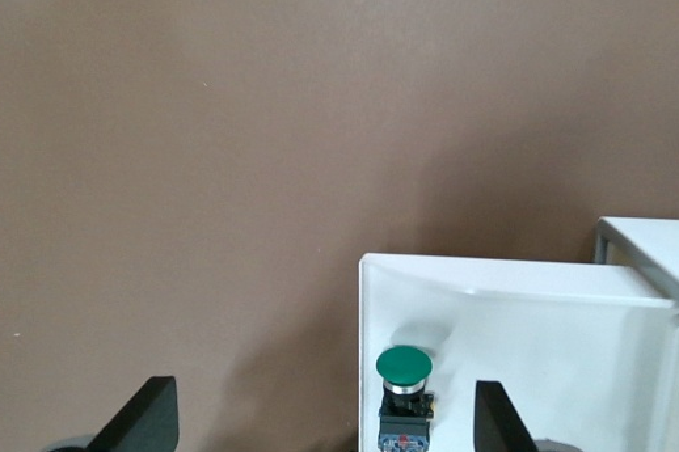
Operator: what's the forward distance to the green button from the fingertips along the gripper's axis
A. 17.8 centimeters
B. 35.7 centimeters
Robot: A
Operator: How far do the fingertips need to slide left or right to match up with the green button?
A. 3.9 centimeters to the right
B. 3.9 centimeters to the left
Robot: A
